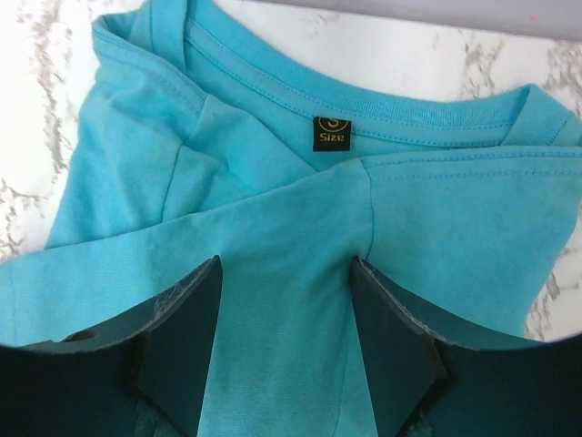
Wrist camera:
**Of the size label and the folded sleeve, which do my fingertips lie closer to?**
folded sleeve

